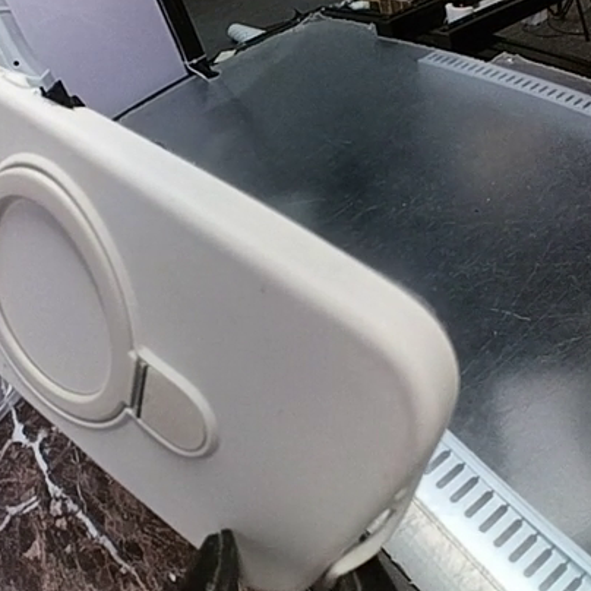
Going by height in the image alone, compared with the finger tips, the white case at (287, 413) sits higher.
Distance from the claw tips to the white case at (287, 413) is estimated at 1.7 inches.
